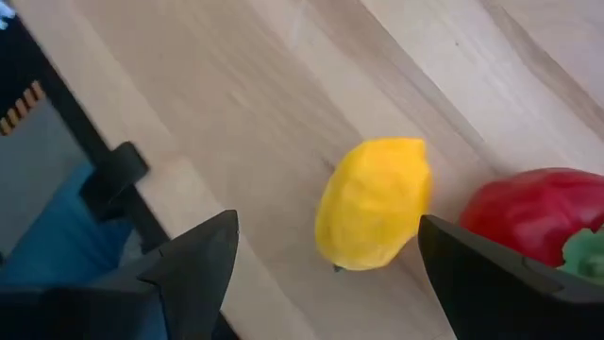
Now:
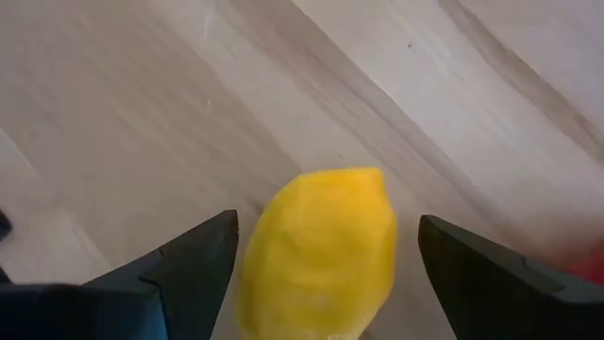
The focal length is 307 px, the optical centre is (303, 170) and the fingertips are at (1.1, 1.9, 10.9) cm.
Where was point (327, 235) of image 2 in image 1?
[384, 181]
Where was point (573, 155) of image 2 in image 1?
[585, 137]
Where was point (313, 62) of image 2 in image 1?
[377, 54]
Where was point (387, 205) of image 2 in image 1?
[426, 165]
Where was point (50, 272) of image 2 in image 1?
[177, 206]
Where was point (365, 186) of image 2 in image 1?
[411, 150]
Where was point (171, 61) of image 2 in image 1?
[267, 52]
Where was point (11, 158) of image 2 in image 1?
[148, 117]
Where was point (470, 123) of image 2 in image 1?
[500, 108]
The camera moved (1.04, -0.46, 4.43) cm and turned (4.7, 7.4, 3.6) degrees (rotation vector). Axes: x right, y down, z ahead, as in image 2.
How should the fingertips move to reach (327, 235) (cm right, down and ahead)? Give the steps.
Match in image 1: (384, 181)
Lens distortion: small
Corrected for the turn = (384, 181) rotated by (-4.7, -7.4, -3.6) degrees = (344, 202)
Parallax in y = 202 - 235 = -33 px
Pixels from centre = 202 - 170 = 32 px
Depth = (focal length * move down - pixels from centre * move ahead) / parallax = (307 * (-0.46) - 32 * 4.43) / (-33) = (-141.22 - 141.76) / (-33) = -282.98 / (-33) = 8.6 cm
Right of the camera = (x - centre x) * depth / focal length = (327 - 303) * 8.6 / 307 = 0.7 cm
Down from the camera = (y - centre y) * depth / focal length = (235 - 170) * 8.6 / 307 = 1.8 cm
Offset = (right, down, depth) - fingertips = (0.7, 1.8, 8.6) - (1.1, 1.9, 10.9) = (-0.4, -0.1, -2.3) cm
Between the fingers? yes
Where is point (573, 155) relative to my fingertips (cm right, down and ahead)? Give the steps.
Match in image 1: (585, 137)
Lens distortion: small
Corrected for the turn = (585, 137) rotated by (-4.7, -7.4, -3.6) degrees = (516, 150)
Parallax in x = 516 - 573 = -57 px
Pixels from centre = 516 - 303 = 213 px
Depth = (focal length * move right - pixels from centre * move ahead) / parallax = (307 * 1.04 - 213 * 4.43) / (-57) = (319.28 - 943.59) / (-57) = -624.31 / (-57) = 11.0 cm
Right of the camera = (x - centre x) * depth / focal length = (573 - 303) * 11.0 / 307 = 9.7 cm
Down from the camera = (y - centre y) * depth / focal length = (155 - 170) * 11.0 / 307 = -0.5 cm
Offset = (right, down, depth) - fingertips = (9.7, -0.5, 11.0) - (1.1, 1.9, 10.9) = (8.6, -2.4, 0.1) cm
Between the fingers? no
